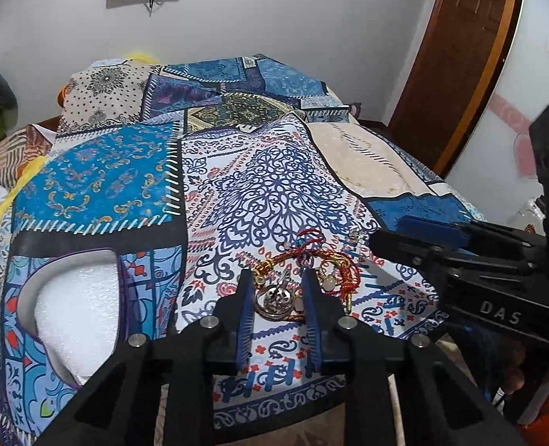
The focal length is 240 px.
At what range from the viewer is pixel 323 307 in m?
0.09

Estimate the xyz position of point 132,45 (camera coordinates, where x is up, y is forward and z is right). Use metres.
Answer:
(0.951, 0.862, -0.780)

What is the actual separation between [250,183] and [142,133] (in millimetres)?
257

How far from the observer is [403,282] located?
14.7 centimetres

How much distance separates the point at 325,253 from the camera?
0.524ft

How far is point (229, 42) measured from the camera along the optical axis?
109.0cm

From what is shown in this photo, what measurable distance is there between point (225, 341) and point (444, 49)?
2.21 m

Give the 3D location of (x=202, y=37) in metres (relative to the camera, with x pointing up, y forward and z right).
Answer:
(1.030, 1.006, -0.411)

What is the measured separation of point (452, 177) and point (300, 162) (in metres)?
1.21

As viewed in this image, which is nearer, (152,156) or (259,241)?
(259,241)

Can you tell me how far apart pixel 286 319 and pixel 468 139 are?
1295 millimetres

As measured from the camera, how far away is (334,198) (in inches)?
8.10

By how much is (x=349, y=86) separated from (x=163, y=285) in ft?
6.41

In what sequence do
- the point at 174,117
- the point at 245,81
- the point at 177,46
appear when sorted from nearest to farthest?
1. the point at 174,117
2. the point at 245,81
3. the point at 177,46

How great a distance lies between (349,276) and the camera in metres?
0.15

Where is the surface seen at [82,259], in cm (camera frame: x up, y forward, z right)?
(-2.7, 13.3, -13.9)

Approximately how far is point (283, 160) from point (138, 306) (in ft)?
0.57

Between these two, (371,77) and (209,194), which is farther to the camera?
(371,77)

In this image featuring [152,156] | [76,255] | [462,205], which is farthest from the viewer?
[462,205]

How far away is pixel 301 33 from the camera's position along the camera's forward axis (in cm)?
116.7

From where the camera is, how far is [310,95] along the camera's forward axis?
622 mm

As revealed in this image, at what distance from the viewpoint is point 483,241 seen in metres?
0.12

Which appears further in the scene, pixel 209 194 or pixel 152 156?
pixel 152 156
